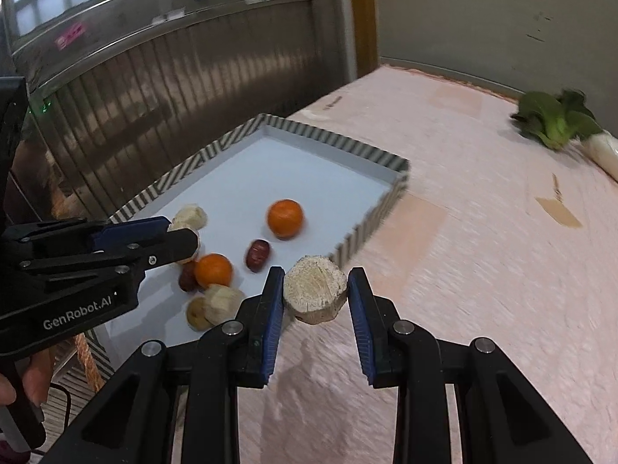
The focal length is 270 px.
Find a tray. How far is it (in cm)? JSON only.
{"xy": [369, 227], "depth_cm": 22.7}
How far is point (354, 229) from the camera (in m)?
0.20
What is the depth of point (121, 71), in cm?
30.0
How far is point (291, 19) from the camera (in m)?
0.50
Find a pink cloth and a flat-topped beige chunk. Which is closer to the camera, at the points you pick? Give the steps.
Pink cloth: pixel (508, 247), depth ≈ 20.9 cm
Flat-topped beige chunk: pixel (315, 289), depth ≈ 11.0 cm
Comparison: 11.0 < 20.9
Closer to the camera: flat-topped beige chunk
